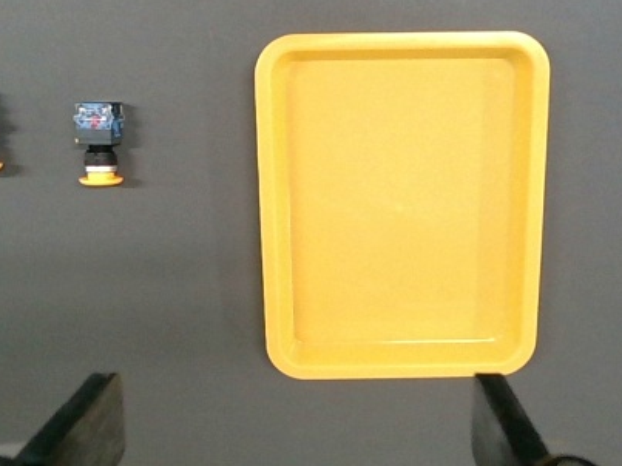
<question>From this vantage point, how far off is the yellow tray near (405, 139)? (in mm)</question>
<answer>About 577 millimetres</answer>
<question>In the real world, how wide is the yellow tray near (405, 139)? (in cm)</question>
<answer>About 26.5 centimetres</answer>
